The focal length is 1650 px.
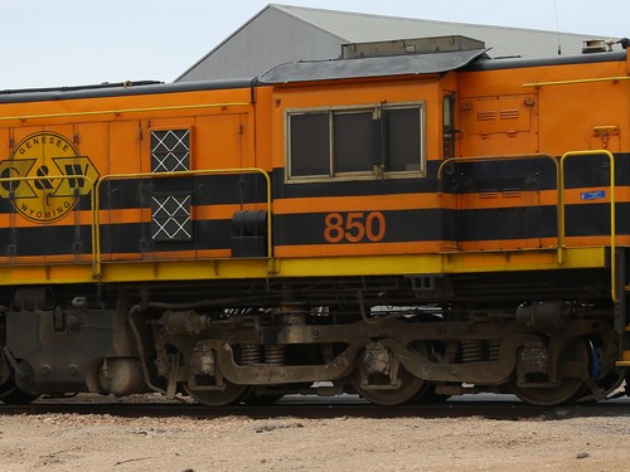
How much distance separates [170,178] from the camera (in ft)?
59.7

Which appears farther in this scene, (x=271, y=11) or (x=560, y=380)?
(x=271, y=11)

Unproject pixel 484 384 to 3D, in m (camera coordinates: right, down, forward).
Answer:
(1.75, 1.54, 17.27)

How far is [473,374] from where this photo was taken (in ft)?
55.9

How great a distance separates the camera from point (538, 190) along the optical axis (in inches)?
670

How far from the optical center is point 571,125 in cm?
1706

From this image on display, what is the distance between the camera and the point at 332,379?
1749cm

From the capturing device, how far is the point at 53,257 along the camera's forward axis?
1856 cm

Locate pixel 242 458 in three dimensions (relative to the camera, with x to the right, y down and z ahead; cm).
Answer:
(-59, 181, 1339)

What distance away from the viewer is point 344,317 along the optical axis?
17718 millimetres

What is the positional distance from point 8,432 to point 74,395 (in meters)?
6.02

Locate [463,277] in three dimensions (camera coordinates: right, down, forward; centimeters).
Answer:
(153, 43, 1735)

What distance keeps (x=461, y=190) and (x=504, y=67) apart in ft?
4.42

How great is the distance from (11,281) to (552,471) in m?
8.82

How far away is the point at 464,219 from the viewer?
1731 cm

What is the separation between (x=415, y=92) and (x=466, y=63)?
2.07 ft

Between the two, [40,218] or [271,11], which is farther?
[271,11]

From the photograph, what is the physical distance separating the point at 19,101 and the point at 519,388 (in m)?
6.62

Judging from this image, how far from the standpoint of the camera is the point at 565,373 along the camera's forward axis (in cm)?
1708

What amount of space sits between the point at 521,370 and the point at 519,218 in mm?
1551
